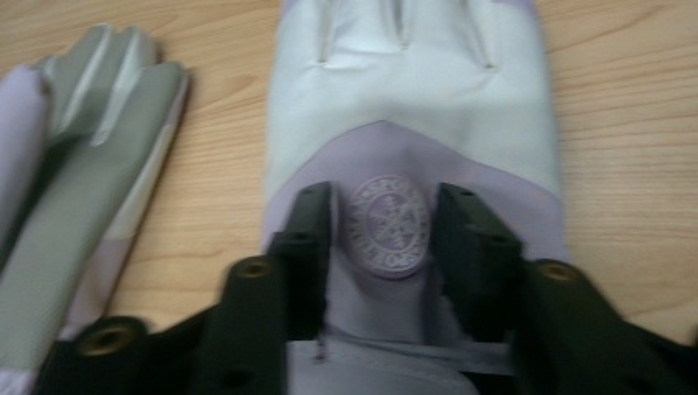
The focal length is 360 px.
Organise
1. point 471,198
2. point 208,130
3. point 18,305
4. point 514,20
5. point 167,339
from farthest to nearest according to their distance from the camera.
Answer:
point 208,130, point 18,305, point 514,20, point 471,198, point 167,339

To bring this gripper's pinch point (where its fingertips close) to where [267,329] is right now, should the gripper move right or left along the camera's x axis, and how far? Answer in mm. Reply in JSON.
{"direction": "left", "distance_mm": 21}

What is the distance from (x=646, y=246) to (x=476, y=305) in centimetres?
8.3

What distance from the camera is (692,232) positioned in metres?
0.113

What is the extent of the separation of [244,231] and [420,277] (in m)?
0.094

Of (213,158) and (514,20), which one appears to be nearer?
(514,20)

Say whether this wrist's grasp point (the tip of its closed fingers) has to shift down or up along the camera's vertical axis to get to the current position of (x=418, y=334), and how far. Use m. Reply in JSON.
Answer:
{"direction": "down", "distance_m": 0.028}

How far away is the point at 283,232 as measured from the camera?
0.077 m

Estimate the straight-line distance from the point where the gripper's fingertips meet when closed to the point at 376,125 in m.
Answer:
0.029

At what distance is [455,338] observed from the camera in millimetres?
86

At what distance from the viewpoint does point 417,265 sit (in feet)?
0.311

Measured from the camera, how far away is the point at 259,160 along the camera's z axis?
6.81 inches

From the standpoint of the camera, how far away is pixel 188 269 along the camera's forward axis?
0.534 ft

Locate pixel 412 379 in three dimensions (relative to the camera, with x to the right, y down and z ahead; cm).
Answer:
(1.5, 4.2, 8.1)

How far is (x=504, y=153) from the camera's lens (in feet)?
0.335

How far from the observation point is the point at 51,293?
142 millimetres

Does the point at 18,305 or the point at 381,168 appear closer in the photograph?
the point at 381,168

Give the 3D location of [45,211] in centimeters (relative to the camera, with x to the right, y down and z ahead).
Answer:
(-13.5, 0.6, 15.8)

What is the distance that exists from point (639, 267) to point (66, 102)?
10.68 inches

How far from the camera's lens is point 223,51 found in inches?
8.19

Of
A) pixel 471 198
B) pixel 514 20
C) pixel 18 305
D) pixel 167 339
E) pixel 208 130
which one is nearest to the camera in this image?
pixel 167 339

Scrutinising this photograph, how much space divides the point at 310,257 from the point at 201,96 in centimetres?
16.2

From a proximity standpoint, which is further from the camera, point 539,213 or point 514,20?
point 514,20

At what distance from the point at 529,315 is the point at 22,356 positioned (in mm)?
173

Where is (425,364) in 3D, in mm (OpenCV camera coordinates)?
(18, 39, 83)

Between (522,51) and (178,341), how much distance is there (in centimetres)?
12.3

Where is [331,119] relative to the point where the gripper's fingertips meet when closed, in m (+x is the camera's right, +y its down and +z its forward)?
(-0.014, -0.033, 0.009)
